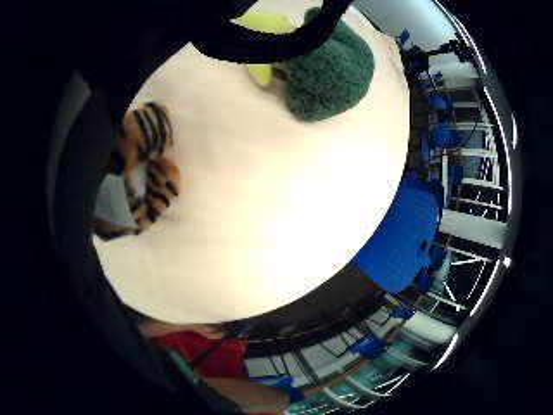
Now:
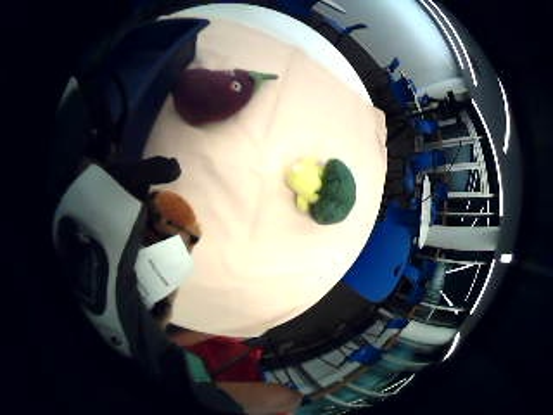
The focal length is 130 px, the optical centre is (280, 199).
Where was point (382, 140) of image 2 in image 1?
[396, 68]
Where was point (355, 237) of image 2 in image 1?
[379, 179]
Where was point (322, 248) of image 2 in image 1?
[320, 178]
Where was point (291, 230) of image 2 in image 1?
[243, 123]
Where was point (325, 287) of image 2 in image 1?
[328, 266]
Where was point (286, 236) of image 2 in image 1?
[230, 132]
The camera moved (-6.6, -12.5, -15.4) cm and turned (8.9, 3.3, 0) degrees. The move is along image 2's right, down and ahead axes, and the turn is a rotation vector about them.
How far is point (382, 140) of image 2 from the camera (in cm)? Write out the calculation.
Same point in image 1: (396, 68)
Lens distortion: too large to triangulate
Estimated depth: about 39.2 cm
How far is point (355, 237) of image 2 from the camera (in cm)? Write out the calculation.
Same point in image 1: (379, 179)
Lens distortion: too large to triangulate
Estimated depth: about 36.9 cm
